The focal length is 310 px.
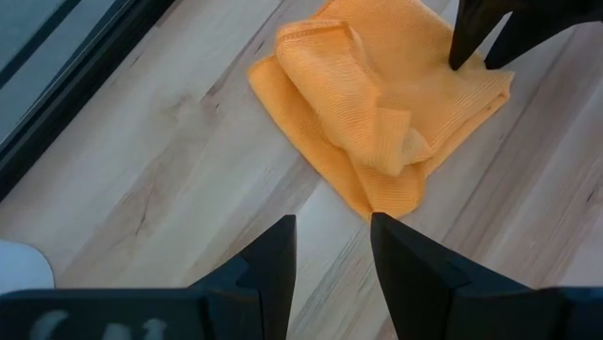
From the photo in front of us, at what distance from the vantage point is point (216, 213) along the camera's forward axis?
0.820 ft

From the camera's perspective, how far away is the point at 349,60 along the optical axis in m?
0.235

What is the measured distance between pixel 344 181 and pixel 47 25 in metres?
0.342

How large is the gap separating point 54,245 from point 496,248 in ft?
1.164

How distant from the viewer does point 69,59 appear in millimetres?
292

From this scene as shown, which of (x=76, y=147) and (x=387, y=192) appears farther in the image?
(x=76, y=147)

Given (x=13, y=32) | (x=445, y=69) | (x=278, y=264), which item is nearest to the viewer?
(x=278, y=264)

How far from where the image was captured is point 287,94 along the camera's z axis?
252 mm

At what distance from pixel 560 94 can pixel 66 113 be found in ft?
1.390

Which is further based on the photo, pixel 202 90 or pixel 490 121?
pixel 202 90

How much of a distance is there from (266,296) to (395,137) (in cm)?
16.5

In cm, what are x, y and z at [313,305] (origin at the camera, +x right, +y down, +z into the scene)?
(0.9, 9.9, 22.4)

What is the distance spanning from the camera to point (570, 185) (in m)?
0.220

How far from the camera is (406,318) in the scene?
0.253ft

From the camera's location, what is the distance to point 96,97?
29.3cm

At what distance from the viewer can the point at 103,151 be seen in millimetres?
278

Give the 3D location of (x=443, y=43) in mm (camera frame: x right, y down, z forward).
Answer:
(114, -101, 245)

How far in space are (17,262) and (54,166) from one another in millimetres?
86

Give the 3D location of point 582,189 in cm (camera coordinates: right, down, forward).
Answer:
(20.3, 1.4, 21.8)

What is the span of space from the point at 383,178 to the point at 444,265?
0.162 metres

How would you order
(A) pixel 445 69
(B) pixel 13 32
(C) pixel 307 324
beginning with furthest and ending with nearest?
(B) pixel 13 32 → (A) pixel 445 69 → (C) pixel 307 324

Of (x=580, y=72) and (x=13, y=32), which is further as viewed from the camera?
(x=13, y=32)

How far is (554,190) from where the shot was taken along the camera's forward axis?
22.0 centimetres
